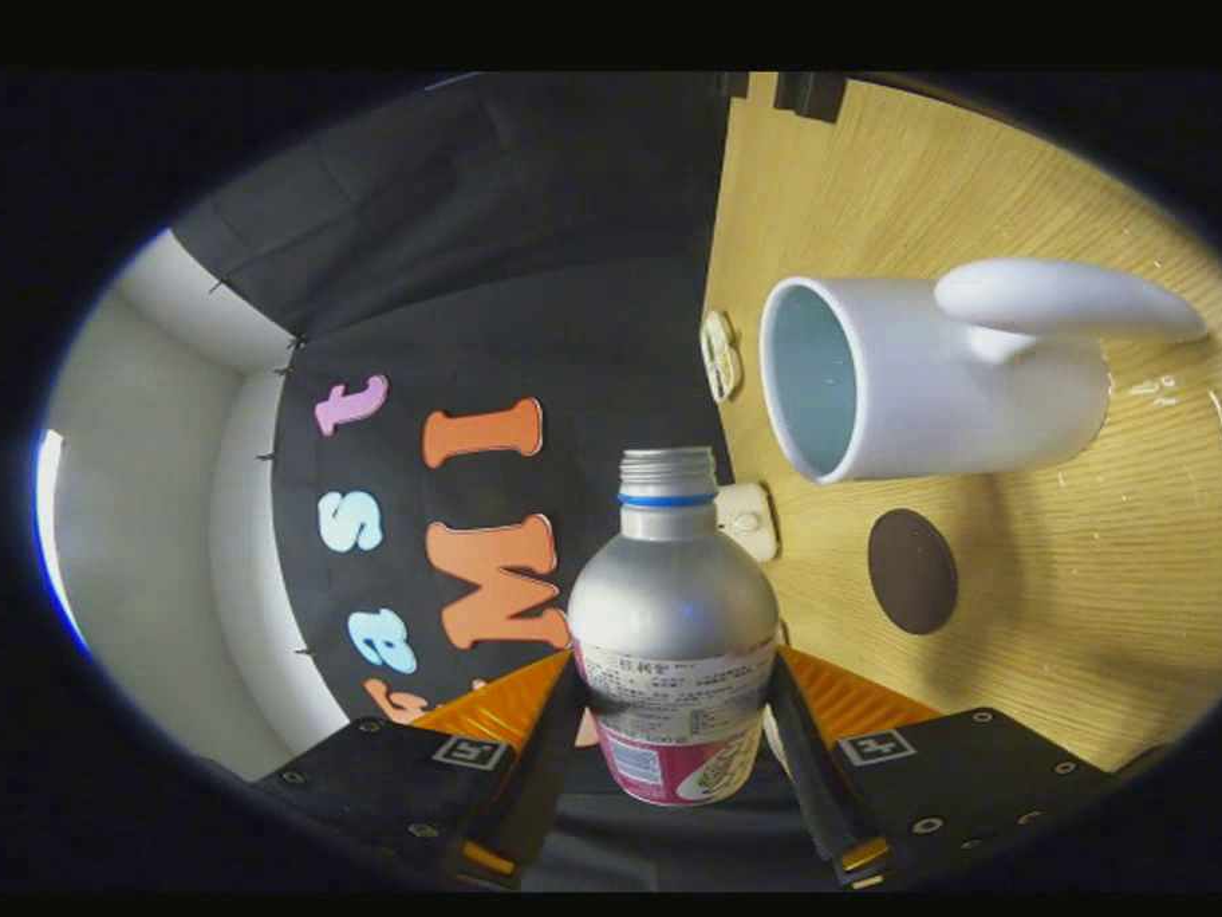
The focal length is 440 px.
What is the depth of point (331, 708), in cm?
76.6
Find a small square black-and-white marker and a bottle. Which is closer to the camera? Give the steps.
Small square black-and-white marker: pixel (872, 748), depth ~ 6.6 cm
Bottle: pixel (670, 614), depth ~ 10.3 cm
Comparison: 6.6 < 10.3
Closer: small square black-and-white marker
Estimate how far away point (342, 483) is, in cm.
73.1
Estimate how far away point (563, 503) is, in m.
0.73
